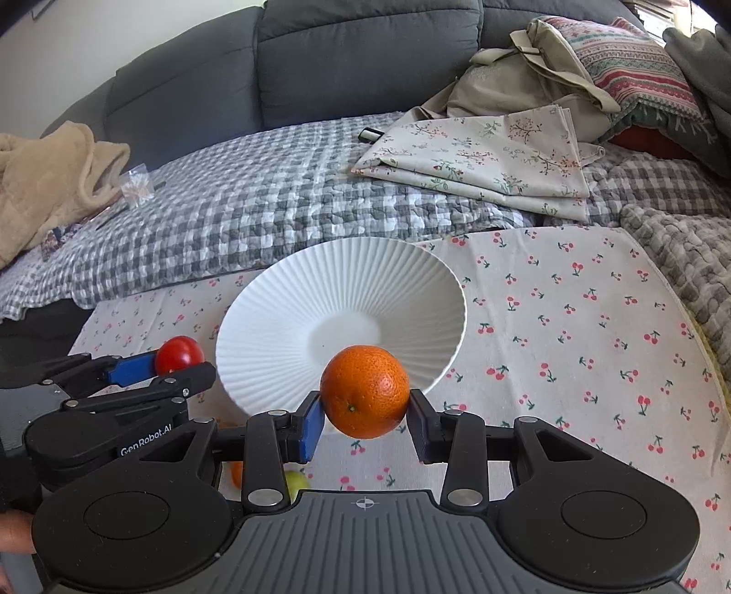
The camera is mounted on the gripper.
Side to side, the width of the orange is about 35 mm.
The distance separating the orange at (365, 390) and the ribbed plate at (283, 310) is roughly 225 mm.
